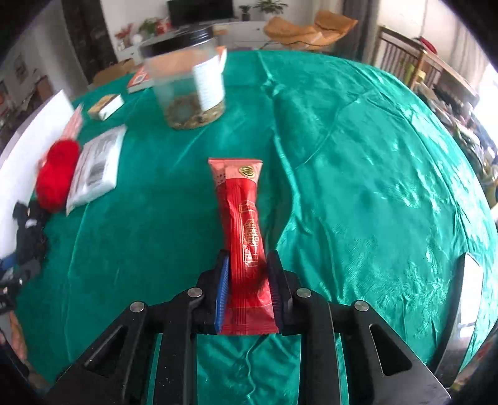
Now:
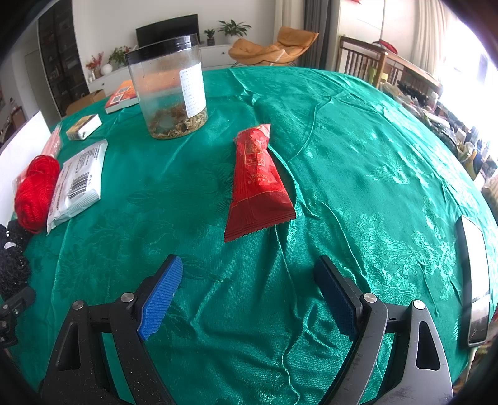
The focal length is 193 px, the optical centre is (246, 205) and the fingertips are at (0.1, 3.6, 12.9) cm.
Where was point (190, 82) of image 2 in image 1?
[206, 76]
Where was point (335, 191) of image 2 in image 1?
[336, 207]
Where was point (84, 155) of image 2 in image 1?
[103, 140]
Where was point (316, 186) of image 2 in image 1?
[317, 200]
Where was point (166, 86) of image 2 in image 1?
[181, 79]
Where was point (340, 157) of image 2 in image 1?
[352, 169]
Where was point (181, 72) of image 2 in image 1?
[196, 67]
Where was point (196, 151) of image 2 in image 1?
[208, 147]
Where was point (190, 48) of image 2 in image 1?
[207, 41]
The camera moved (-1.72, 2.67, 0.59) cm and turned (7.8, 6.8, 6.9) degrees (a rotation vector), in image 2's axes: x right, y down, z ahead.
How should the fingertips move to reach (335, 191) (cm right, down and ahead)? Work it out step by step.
Match in image 1: (336, 207)
Lens distortion: small
Corrected for the turn = (336, 207) rotated by (-7.8, -6.8, -6.9) degrees = (311, 224)
Disparity in y = 224 - 191 = 33 px
Pixels from centre = 224 - 205 = 19 px
Depth = (focal length · move down - pixels from centre · move ahead) / disparity = (193 · 2.67 - 19 · 0.59) / 33 = (515.31 - 11.21) / 33 = 504.1 / 33 = 15.3 cm
Right of the camera ≈ 7.7 cm
Down from the camera ≈ -1.2 cm
Offset = (right, down, depth) - fingertips = (7.7, -1.2, 15.3) - (0.1, 3.6, 12.9) = (7.6, -4.8, 2.4) cm
Between the fingers? no
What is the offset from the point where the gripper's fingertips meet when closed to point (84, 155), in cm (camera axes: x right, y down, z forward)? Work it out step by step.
Match in image 1: (103, 140)
Lens distortion: too large to triangulate
Estimated depth ≈ 17.1 cm
Right of the camera ≈ -20.2 cm
Down from the camera ≈ -6.3 cm
Offset = (right, down, depth) - fingertips = (-20.2, -6.3, 17.1) - (0.1, 3.6, 12.9) = (-20.3, -9.9, 4.2) cm
Between the fingers? no
